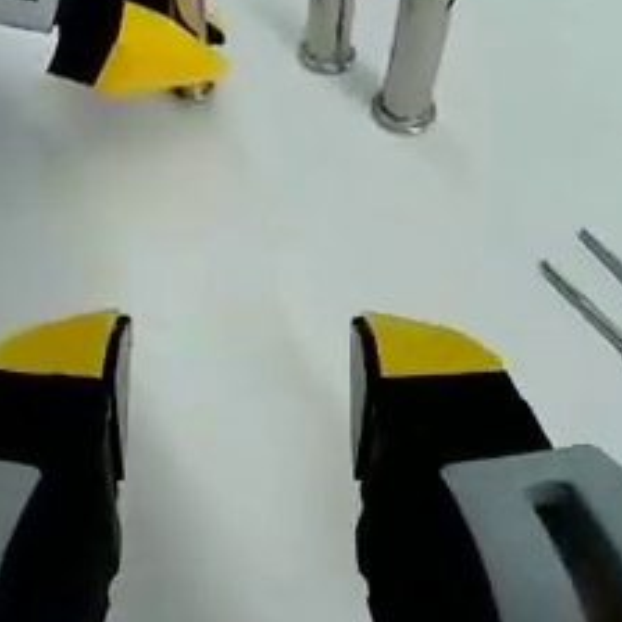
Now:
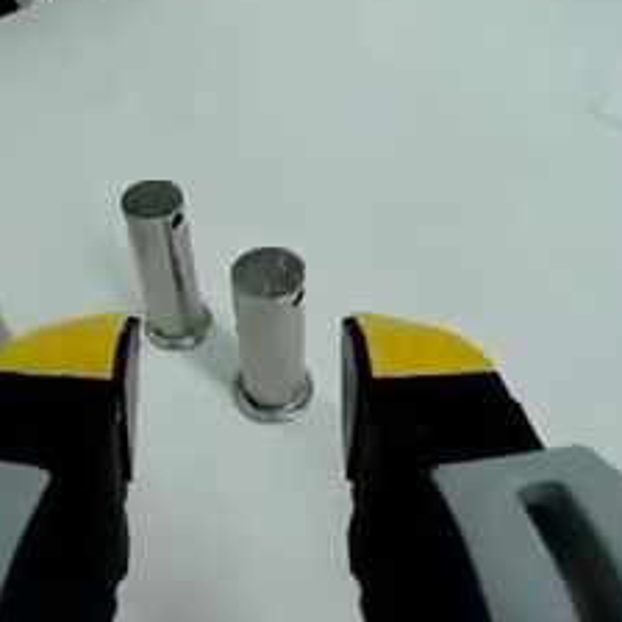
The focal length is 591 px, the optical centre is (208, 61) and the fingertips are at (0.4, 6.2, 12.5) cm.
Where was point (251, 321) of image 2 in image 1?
[406, 28]
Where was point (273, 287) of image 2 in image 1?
out of view
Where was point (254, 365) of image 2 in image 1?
[394, 84]
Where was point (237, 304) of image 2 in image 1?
[402, 5]
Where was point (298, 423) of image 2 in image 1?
[423, 139]
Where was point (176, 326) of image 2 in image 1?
[329, 51]
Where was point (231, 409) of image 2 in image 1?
[369, 122]
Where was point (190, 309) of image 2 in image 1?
[342, 42]
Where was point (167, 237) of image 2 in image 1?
out of view
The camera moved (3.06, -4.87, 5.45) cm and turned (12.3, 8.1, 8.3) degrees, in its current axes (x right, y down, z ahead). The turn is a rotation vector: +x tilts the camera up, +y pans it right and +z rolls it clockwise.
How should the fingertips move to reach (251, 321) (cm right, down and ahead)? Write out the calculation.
In image 1: (406, 28)
Lens distortion: too large to triangulate
Estimated depth ~ 14.6 cm
Right of the camera ~ 1.1 cm
Down from the camera ~ 6.9 cm
From the fingertips = (right, down, depth) - fingertips = (1.1, 6.9, 14.6) - (0.4, 6.2, 12.5) = (0.7, 0.7, 2.1) cm
Between the fingers? no
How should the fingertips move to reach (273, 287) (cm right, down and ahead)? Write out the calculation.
In image 1: out of view, so can't triangulate
Estimated depth ~ 14.1 cm
Right of the camera ~ 1.6 cm
Down from the camera ~ 5.7 cm
From the fingertips = (right, down, depth) - fingertips = (1.6, 5.7, 14.1) - (0.4, 6.2, 12.5) = (1.2, -0.5, 1.6) cm
Between the fingers? no
